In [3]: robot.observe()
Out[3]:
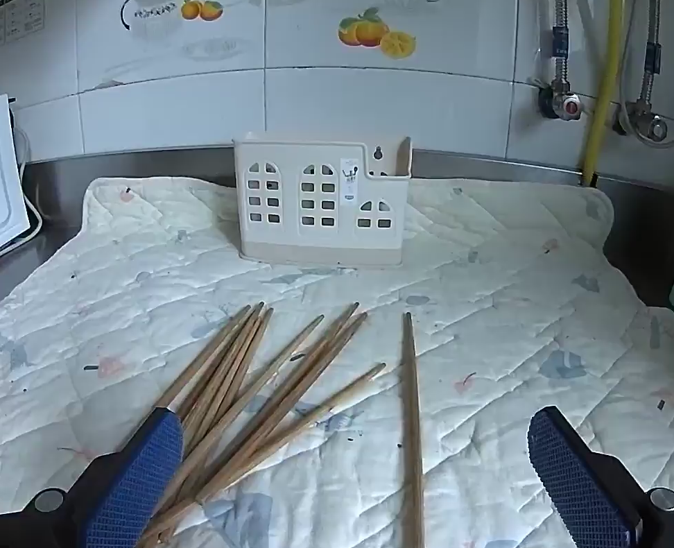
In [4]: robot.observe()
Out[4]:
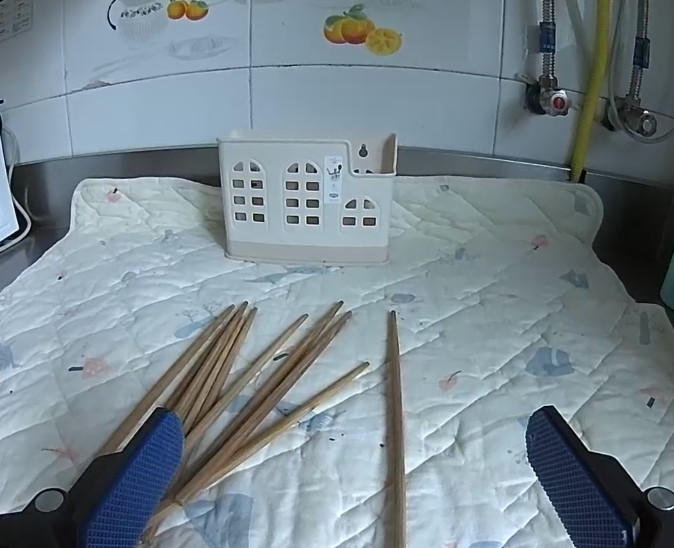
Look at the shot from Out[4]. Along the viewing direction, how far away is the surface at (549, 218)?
approx. 53.2 cm

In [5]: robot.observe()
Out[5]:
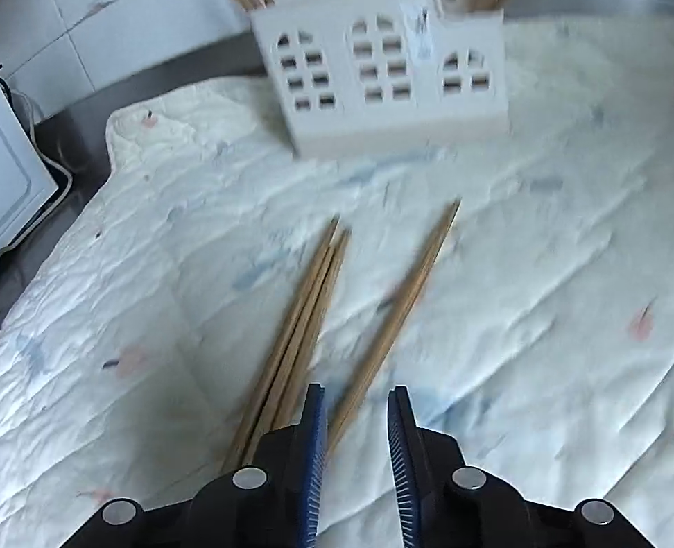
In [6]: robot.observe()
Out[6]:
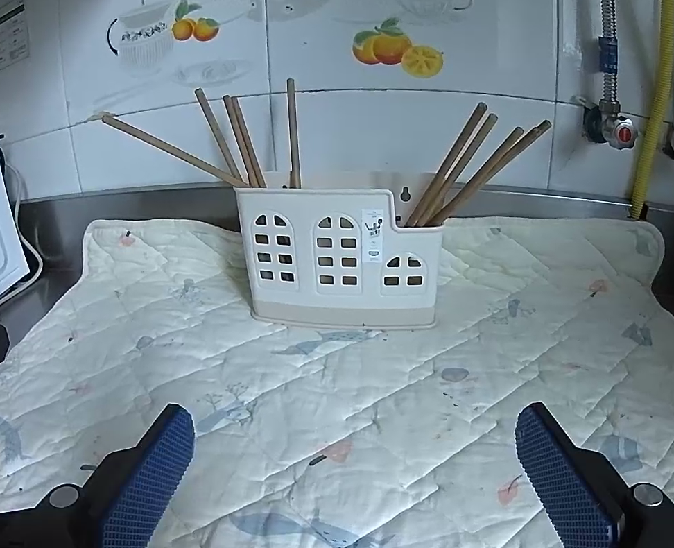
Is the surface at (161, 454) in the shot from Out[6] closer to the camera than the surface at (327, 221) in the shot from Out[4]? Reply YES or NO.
YES

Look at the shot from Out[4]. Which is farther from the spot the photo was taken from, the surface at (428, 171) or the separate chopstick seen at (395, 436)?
the surface at (428, 171)

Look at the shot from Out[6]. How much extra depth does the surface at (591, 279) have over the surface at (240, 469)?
approx. 18.4 cm

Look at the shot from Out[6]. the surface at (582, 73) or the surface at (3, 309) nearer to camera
the surface at (582, 73)

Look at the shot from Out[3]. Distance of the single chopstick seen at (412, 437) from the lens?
approx. 26.3 cm

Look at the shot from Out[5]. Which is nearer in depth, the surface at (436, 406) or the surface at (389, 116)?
the surface at (436, 406)

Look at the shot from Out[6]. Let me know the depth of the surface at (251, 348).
approx. 40.2 cm

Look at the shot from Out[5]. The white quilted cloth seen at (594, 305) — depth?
approx. 18.5 cm

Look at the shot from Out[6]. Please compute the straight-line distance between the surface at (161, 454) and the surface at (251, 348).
approx. 31.5 cm

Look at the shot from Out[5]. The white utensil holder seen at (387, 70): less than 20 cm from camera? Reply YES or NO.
NO

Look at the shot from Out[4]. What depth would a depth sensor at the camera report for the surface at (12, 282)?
approx. 45.1 cm

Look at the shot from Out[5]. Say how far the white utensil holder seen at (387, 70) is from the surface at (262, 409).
approx. 25.3 cm

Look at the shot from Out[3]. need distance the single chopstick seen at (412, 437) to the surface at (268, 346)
approx. 14.9 cm

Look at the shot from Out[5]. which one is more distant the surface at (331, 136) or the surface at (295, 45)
the surface at (331, 136)

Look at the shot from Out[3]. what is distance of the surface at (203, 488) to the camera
approx. 22.3 cm

